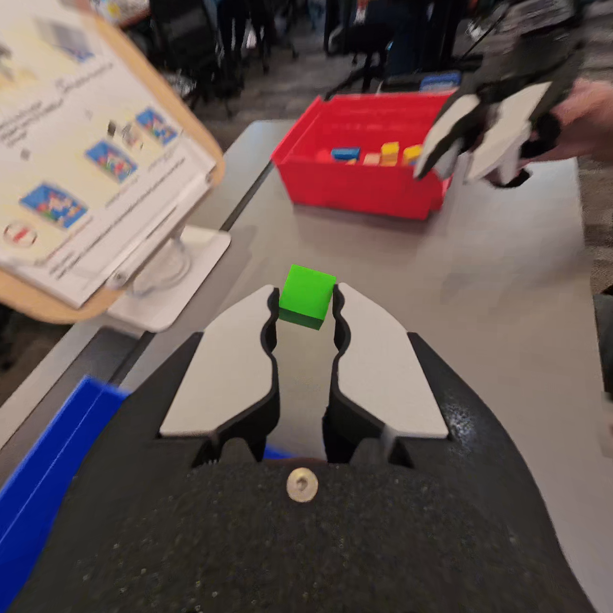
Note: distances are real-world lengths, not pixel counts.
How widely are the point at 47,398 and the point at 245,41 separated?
4437 mm

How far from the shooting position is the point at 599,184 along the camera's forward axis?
123.3 centimetres

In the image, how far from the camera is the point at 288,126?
712mm

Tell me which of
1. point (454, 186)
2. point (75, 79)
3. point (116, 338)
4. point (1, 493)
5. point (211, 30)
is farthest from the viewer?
point (211, 30)

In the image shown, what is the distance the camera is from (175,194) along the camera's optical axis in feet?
1.210

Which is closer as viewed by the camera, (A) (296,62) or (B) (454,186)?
(B) (454,186)

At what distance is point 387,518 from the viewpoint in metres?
0.045

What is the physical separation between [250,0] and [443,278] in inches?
148.95

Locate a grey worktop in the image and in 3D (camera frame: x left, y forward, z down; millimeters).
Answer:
(431,265), at (-191, 393, -63)

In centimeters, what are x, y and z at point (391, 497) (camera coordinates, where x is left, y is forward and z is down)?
(-1.6, 4.7, 3.5)

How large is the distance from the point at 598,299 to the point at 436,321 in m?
0.290

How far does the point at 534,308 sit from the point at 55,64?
2.100ft

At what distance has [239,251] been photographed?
0.492 metres

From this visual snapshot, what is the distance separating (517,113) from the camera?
212 millimetres

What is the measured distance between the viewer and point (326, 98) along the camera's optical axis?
2.184m

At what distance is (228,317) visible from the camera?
101 millimetres

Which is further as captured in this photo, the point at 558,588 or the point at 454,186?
the point at 454,186

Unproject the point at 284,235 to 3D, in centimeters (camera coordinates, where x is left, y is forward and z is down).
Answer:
(4.2, 48.9, -13.5)

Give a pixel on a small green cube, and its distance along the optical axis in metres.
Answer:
[306,295], 0.132 metres
